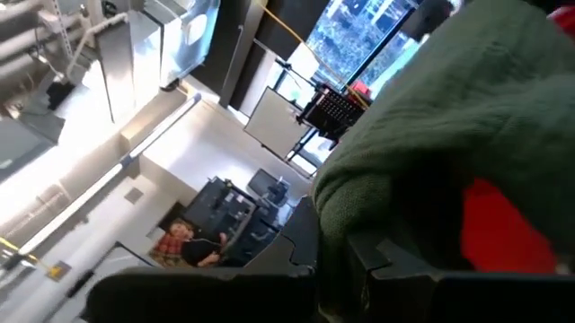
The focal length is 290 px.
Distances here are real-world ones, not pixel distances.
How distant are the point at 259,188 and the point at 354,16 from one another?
91.27 inches

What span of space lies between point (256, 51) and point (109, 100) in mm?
1784

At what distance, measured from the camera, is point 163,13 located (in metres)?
2.55

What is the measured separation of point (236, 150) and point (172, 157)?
845 millimetres

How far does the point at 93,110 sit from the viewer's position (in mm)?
2465

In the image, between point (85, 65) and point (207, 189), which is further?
point (207, 189)

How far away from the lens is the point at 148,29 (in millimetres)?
2449

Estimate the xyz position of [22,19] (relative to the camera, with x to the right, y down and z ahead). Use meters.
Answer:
(-1.550, -0.846, 1.676)

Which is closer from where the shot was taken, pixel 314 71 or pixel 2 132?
pixel 2 132

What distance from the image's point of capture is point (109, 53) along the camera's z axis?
2.17 metres

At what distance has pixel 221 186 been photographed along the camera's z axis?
3465 mm

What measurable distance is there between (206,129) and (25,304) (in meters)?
2.65

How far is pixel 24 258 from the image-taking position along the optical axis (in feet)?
9.66

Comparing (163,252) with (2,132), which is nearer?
(2,132)

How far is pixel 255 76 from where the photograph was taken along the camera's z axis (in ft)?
12.42

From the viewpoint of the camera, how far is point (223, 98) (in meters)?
4.03

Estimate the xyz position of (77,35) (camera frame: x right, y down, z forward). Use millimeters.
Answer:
(-1468, -896, 1988)

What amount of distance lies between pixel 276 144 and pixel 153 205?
1.73m

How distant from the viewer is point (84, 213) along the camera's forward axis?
11.106ft

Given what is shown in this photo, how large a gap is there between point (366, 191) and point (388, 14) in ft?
10.81

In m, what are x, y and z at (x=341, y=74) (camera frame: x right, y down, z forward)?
(0.599, -1.040, 3.355)
